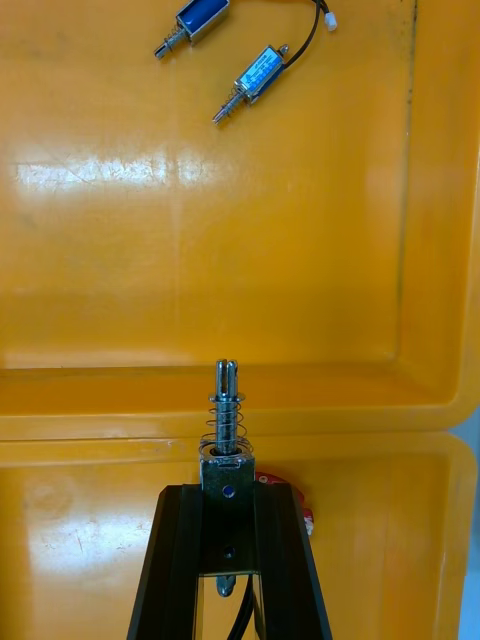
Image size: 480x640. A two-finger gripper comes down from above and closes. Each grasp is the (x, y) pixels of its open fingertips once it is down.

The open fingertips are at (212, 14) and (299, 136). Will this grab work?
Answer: No

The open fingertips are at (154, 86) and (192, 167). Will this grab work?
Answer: No

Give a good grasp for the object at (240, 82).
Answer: [[242, 51], [285, 97]]

